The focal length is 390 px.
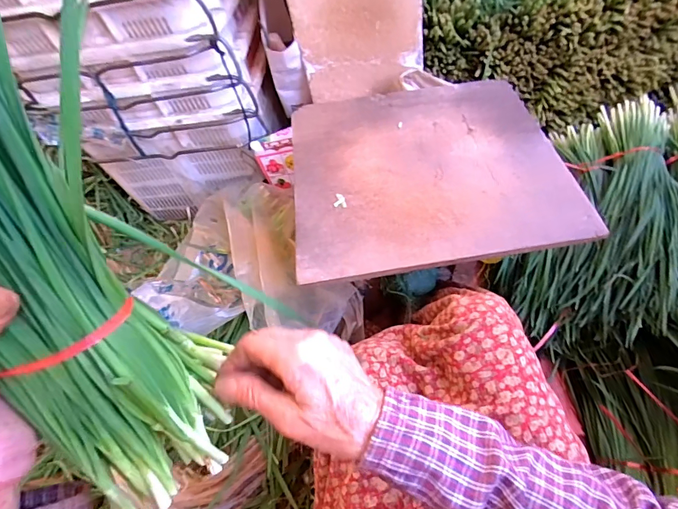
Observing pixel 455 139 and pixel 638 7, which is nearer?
pixel 455 139

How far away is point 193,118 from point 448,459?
2.842ft

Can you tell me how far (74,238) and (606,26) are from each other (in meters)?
1.139

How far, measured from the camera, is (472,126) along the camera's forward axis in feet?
2.290

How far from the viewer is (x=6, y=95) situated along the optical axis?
0.627 ft

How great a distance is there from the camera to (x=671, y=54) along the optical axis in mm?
940

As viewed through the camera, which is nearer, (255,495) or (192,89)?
(255,495)

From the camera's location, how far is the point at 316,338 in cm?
29.0

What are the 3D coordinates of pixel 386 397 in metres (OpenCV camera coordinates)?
(0.034, 0.100, 0.272)

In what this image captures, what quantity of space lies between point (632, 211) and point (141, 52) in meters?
0.976

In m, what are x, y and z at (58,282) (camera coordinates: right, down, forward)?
(-0.143, 0.014, 0.218)

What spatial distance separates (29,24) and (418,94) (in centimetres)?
71.3

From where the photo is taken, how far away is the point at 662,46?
925mm

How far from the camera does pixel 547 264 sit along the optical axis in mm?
757

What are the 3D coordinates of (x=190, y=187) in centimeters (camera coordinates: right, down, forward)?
(-38.8, -17.8, 108.8)

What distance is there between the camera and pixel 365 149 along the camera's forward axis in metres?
0.690

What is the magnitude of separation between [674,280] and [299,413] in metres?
0.680

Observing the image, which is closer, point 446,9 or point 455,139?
point 455,139

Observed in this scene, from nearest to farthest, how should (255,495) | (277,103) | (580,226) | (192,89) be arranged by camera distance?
(580,226) → (255,495) → (192,89) → (277,103)

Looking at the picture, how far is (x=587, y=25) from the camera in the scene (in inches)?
34.15

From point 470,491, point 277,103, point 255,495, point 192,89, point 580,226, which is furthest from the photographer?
point 277,103

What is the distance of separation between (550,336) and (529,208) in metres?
0.313

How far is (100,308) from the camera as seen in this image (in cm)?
23.6
